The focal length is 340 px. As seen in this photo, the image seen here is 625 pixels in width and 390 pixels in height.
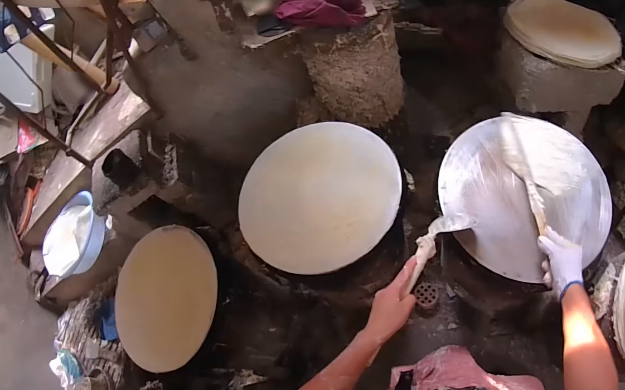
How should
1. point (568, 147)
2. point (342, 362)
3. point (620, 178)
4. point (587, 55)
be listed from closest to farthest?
1. point (342, 362)
2. point (568, 147)
3. point (587, 55)
4. point (620, 178)

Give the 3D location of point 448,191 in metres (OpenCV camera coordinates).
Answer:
(0.278, -0.012, 0.667)

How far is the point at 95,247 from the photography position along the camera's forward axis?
1.146 meters

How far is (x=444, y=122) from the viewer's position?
1.639 metres

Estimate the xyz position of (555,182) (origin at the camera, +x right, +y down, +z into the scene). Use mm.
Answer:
(505, -42, 591)

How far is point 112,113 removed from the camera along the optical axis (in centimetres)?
123.2

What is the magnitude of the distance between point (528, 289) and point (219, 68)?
3.641 feet

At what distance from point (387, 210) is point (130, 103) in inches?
42.74

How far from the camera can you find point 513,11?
0.857m

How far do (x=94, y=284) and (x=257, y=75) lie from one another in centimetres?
114.9

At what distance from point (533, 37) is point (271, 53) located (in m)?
0.849

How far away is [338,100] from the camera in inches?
41.32

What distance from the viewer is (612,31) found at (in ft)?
2.230

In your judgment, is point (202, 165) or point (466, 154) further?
point (202, 165)

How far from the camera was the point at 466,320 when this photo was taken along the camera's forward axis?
4.026 feet

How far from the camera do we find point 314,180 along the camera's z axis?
0.797 metres

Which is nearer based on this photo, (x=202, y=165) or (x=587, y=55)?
(x=587, y=55)

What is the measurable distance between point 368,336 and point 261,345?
62.4cm

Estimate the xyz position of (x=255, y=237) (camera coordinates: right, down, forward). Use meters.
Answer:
(-0.134, 0.096, 0.785)

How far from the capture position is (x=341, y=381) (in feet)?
1.446

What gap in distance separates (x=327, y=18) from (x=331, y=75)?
0.724ft

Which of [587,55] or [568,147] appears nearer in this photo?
[568,147]

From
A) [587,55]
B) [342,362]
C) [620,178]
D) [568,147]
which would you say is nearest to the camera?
[342,362]
